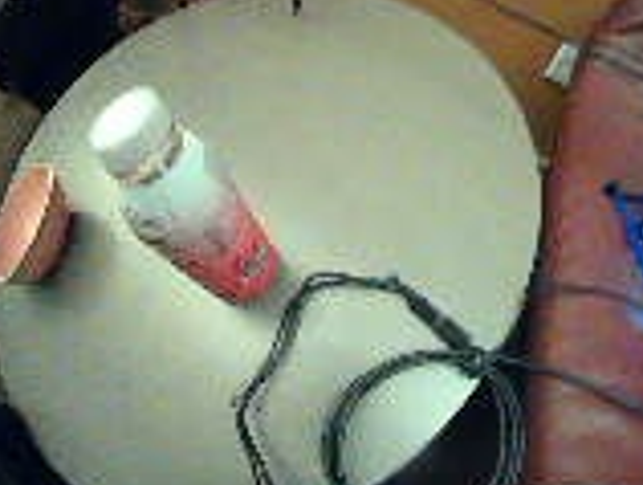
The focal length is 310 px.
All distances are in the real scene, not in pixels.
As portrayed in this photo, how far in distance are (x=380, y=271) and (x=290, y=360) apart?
11.2 centimetres

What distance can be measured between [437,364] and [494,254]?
4.84 inches

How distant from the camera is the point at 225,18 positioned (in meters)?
0.54

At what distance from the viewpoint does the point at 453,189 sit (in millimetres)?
307

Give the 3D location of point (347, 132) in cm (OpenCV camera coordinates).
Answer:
(2.6, -13.2, 36.5)

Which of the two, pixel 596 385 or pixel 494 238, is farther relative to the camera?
pixel 494 238

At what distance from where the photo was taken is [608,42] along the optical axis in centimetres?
32.8

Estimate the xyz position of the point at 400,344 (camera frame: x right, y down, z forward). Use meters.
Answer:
(0.063, 0.087, 0.247)

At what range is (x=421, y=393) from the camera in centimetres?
22.6

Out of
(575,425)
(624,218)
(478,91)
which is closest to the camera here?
(575,425)

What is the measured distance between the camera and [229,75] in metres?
0.45

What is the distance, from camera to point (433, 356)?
0.23 metres

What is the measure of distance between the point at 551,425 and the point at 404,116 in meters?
0.38

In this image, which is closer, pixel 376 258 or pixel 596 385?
pixel 596 385

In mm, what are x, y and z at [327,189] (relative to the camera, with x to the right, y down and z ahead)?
(5, -55, 330)

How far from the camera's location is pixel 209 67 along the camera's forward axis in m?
0.47

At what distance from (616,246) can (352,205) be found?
0.939 feet

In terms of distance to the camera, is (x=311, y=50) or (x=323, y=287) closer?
(x=323, y=287)

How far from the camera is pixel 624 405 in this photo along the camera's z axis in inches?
5.65

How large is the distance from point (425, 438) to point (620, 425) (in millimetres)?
166

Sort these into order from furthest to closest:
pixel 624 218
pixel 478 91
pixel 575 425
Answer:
1. pixel 478 91
2. pixel 624 218
3. pixel 575 425

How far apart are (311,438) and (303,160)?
276 mm

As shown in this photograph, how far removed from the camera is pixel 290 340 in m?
0.27
